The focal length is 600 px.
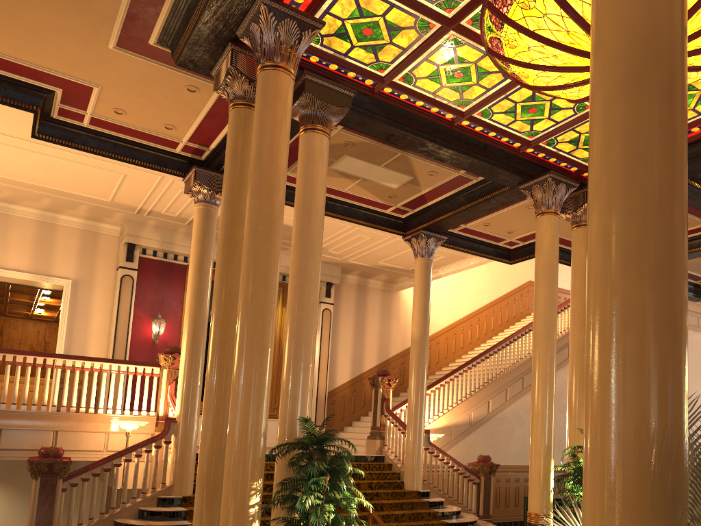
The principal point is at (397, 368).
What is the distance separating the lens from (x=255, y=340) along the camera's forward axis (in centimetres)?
534

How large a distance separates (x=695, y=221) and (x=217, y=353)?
9516mm

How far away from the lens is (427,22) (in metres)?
6.15

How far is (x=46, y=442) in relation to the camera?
901 centimetres

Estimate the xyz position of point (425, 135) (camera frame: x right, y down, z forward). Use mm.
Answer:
(333, -3133, 7978)

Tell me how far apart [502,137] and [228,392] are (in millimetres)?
5286

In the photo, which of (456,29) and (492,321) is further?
(492,321)

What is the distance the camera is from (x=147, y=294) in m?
13.3

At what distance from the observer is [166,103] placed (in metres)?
7.90

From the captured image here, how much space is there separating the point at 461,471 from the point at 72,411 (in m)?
7.00

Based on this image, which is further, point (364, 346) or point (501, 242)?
point (364, 346)

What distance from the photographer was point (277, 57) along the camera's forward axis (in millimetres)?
5620

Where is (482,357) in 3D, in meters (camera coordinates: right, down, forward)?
(2.02, -0.28, 14.04)

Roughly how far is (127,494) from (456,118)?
30.8 ft

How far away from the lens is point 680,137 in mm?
2127

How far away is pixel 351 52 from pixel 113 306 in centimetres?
889

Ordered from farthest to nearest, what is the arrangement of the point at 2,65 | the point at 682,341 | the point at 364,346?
the point at 364,346 > the point at 2,65 > the point at 682,341

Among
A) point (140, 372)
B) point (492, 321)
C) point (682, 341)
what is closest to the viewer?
point (682, 341)

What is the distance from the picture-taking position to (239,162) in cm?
624

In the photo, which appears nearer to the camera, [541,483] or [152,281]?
[541,483]

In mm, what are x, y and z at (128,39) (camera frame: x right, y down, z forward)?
(-3047, -3669, 6626)

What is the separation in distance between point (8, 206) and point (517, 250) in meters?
10.7

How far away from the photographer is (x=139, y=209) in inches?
479
